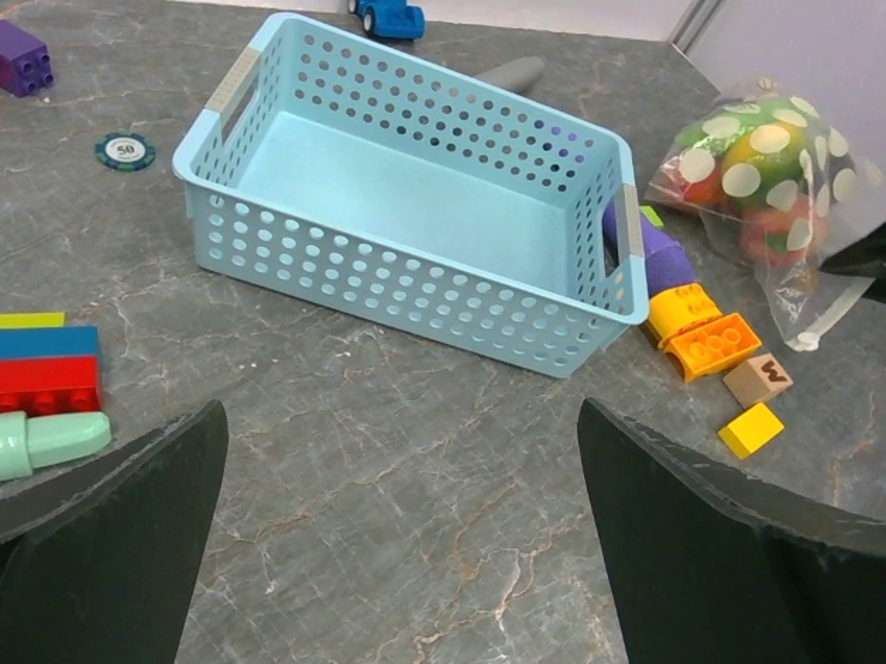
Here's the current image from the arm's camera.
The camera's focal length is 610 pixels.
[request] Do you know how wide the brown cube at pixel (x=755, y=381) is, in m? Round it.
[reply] 0.04
